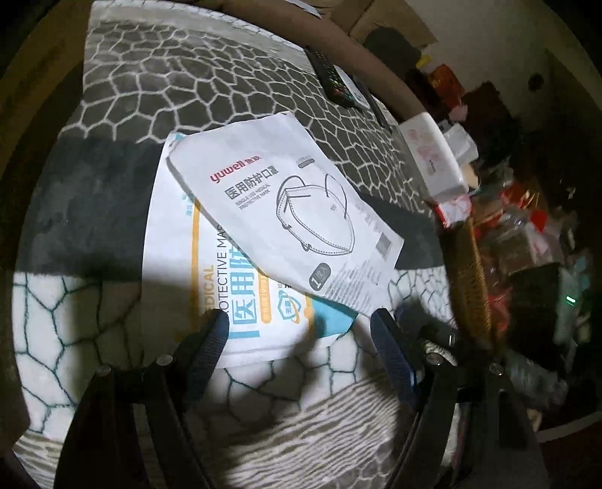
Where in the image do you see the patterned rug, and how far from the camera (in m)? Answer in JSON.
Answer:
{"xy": [151, 85], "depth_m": 0.125}

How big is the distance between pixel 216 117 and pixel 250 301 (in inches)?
5.75

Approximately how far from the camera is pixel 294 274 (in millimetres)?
147

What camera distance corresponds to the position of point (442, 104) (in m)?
0.99

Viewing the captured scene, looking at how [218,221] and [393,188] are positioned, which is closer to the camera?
[218,221]

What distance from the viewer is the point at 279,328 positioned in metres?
0.14

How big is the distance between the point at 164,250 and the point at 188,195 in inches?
1.48

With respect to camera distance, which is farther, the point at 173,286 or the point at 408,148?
the point at 408,148

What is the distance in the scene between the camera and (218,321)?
10.1 cm

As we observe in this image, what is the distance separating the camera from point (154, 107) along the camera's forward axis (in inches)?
4.88

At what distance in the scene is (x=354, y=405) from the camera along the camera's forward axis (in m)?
0.15

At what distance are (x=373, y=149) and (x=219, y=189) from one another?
0.27 metres

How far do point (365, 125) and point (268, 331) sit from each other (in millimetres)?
349

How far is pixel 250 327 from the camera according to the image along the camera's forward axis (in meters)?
0.13

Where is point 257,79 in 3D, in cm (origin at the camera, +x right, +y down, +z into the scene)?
(-4.9, -19.5, 20.5)

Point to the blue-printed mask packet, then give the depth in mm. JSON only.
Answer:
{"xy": [240, 301], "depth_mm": 129}

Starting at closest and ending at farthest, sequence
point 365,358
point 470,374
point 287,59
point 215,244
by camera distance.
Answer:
1. point 470,374
2. point 215,244
3. point 365,358
4. point 287,59

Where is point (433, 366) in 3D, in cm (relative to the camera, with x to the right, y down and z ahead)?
(5.1, 4.3, 7.0)

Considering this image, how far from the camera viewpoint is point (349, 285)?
0.17m
